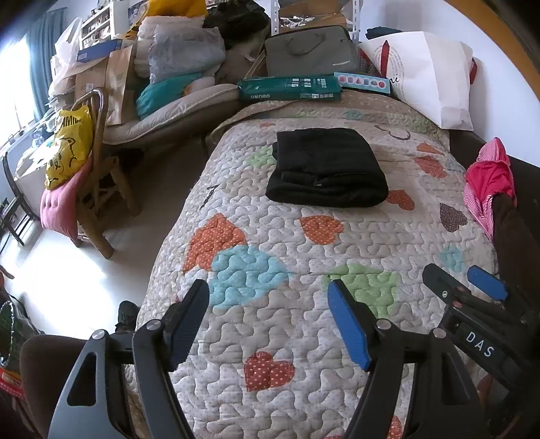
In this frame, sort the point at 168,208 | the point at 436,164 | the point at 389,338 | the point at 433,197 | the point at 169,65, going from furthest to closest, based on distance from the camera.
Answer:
1. the point at 168,208
2. the point at 169,65
3. the point at 436,164
4. the point at 433,197
5. the point at 389,338

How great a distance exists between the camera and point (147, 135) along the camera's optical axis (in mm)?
562

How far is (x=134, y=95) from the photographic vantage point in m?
0.566

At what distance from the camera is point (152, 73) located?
1.595ft

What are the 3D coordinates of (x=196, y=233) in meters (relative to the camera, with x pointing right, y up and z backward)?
(-0.104, -0.009, -0.288)

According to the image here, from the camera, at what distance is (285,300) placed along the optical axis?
20.7cm

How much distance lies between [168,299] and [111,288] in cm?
59.5

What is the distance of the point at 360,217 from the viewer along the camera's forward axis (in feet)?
0.949

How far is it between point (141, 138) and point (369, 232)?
2.372 feet

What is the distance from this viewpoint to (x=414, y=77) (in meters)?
0.405

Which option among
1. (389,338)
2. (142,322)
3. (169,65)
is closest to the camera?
(389,338)

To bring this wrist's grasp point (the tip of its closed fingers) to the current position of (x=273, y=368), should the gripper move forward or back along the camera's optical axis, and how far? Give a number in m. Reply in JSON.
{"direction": "forward", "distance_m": 0.028}

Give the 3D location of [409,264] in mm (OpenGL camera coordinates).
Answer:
(185, -49, -225)

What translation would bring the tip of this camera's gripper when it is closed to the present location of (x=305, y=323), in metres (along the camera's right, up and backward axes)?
(0.037, -0.061, -0.058)

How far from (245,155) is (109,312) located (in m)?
0.678

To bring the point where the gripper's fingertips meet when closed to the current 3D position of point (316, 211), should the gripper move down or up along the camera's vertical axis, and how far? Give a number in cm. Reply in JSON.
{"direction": "up", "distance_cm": 5.7}

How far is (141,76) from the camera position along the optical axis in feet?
1.931

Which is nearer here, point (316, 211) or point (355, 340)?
point (355, 340)

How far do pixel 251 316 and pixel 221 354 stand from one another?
0.050 meters

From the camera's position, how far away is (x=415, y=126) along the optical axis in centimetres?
51.5

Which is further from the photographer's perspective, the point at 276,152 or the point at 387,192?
the point at 276,152

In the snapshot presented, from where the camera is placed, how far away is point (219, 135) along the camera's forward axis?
0.580 metres

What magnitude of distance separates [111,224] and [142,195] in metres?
0.232

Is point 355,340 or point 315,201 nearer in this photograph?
point 355,340

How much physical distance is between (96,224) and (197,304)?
81.7 cm

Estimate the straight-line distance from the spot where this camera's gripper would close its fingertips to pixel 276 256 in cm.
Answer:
11.7

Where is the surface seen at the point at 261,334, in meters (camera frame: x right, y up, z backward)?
(-0.008, -0.104, -0.182)
